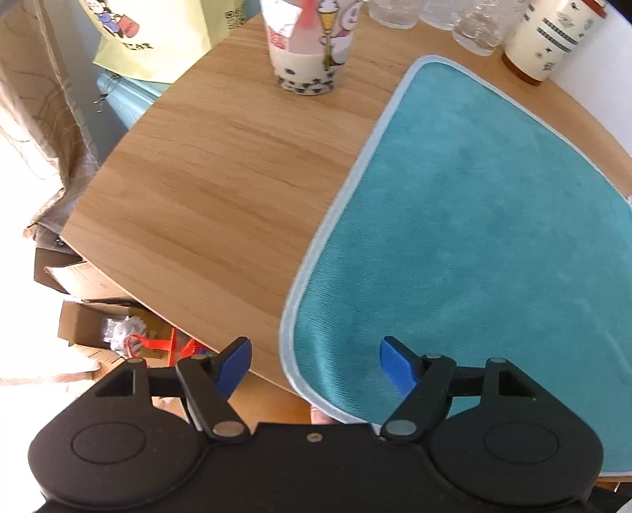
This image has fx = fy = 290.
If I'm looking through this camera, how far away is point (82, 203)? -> About 178 mm.
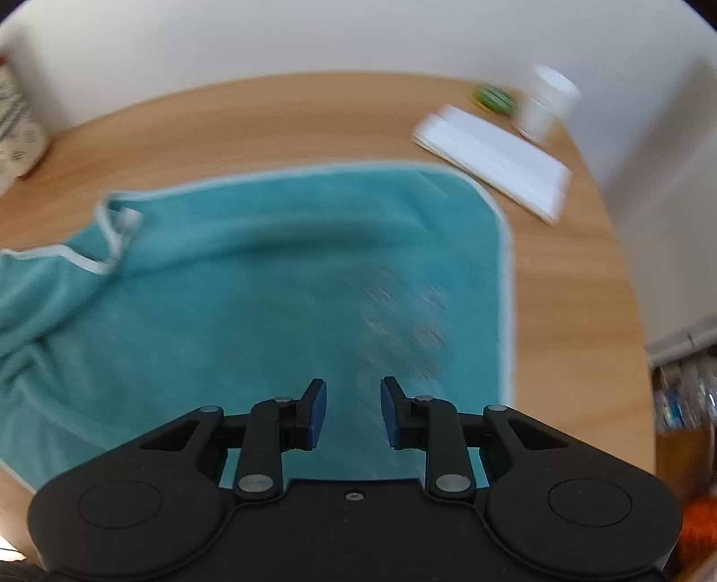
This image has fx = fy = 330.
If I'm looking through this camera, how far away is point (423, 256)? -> About 200 mm.
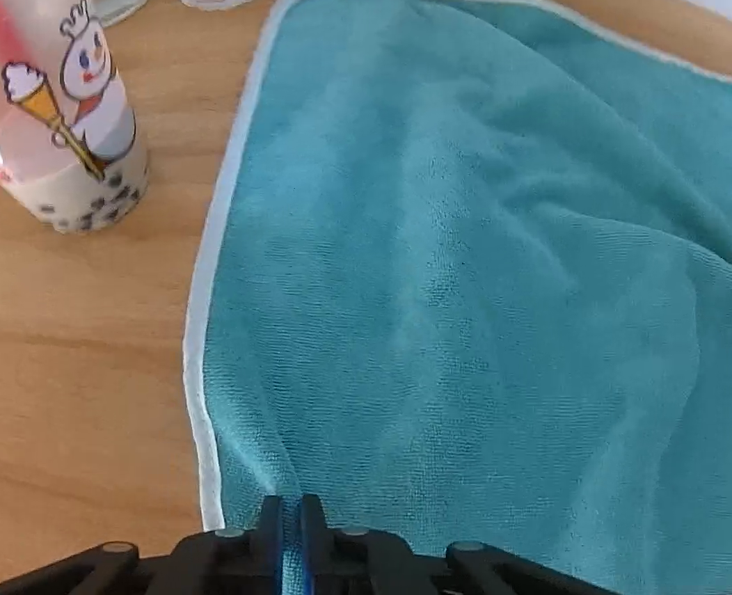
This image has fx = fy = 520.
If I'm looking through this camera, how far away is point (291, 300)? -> About 182 mm.
